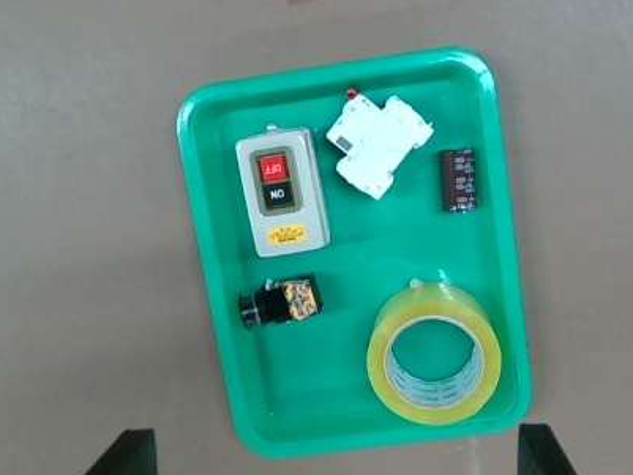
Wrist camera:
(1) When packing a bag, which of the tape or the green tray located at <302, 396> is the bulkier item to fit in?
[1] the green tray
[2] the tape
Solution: [1]
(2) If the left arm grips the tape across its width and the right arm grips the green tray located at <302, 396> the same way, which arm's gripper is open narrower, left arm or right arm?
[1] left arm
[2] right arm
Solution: [1]
